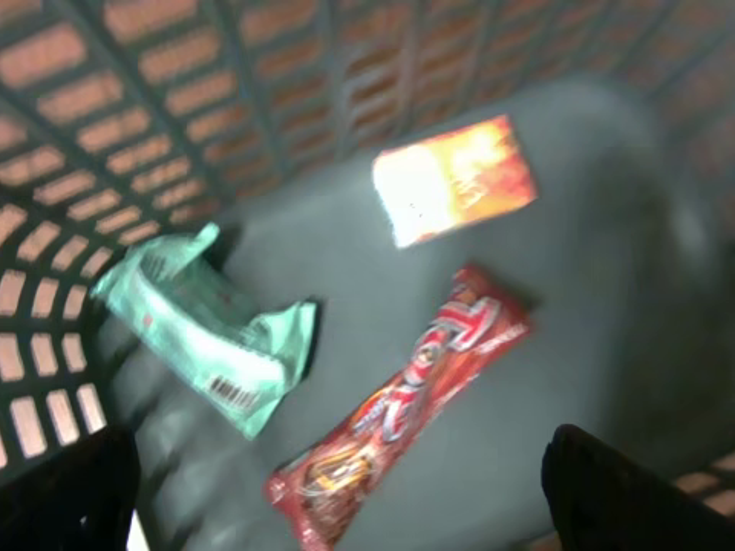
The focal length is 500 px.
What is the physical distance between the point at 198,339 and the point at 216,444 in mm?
74

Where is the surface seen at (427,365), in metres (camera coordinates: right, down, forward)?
(0.031, 0.047, 0.264)

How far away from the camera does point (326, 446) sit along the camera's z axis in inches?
10.36

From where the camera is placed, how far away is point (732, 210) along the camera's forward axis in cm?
27.9

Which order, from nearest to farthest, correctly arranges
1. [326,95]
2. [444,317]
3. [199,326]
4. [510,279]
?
[326,95] → [199,326] → [444,317] → [510,279]

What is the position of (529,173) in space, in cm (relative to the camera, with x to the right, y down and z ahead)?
(9.5, -6.0, 30.1)

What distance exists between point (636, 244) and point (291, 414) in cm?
22.2

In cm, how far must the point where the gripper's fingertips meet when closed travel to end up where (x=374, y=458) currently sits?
17.3

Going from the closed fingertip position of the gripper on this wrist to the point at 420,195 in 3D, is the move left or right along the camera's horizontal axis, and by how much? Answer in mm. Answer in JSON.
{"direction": "right", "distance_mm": 35}

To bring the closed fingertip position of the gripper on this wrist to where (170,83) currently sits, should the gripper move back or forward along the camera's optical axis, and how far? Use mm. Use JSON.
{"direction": "forward", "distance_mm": 77}

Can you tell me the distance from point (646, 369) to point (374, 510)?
17.1cm

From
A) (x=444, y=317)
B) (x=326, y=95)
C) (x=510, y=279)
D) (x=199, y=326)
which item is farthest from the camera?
(x=510, y=279)

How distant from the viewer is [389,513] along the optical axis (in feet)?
0.893

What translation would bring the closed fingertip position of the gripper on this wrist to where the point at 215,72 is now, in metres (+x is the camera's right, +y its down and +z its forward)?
(-0.049, -0.108, 0.082)

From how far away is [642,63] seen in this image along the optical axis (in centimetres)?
28.6

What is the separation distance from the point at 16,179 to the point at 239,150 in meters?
0.094

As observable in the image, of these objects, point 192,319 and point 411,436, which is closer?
point 192,319

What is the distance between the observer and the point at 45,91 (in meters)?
0.151

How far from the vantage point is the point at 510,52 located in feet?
0.835

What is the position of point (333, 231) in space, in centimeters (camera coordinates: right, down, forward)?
(-2.1, -2.6, 29.5)

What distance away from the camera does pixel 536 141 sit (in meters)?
0.304

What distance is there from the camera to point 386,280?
0.956 feet

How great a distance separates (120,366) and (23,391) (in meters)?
0.067

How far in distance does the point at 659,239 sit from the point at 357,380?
0.193 meters

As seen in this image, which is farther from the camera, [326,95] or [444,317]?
[444,317]

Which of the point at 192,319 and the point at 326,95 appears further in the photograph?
the point at 192,319

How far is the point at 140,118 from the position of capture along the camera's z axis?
0.182 metres
